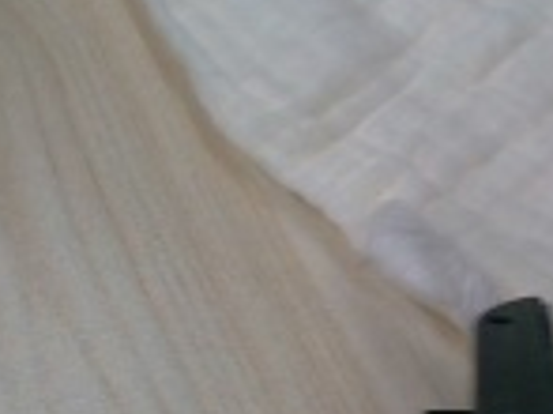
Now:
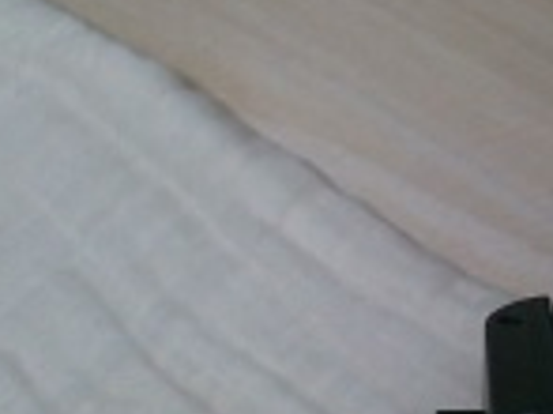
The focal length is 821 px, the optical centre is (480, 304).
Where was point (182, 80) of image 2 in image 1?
out of view
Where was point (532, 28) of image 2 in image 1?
out of view
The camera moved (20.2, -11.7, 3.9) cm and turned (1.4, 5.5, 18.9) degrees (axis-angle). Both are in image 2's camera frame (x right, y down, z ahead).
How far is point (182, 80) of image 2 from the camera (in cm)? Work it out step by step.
In image 1: out of view, so can't triangulate
Estimated depth ≈ 14.5 cm
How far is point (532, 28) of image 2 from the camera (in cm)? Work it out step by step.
In image 1: out of view, so can't triangulate
Estimated depth ≈ 14.4 cm
